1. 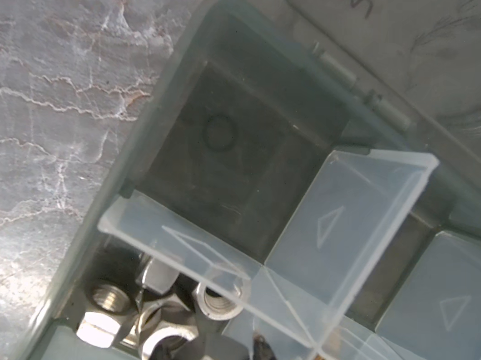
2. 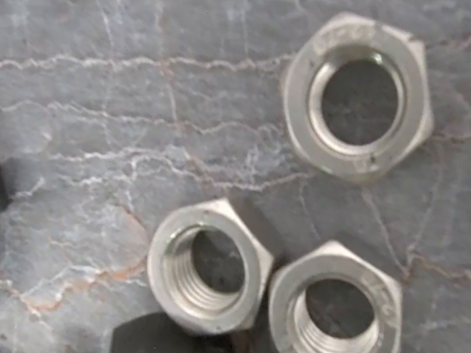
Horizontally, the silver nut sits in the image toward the right.
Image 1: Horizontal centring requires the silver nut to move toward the right.
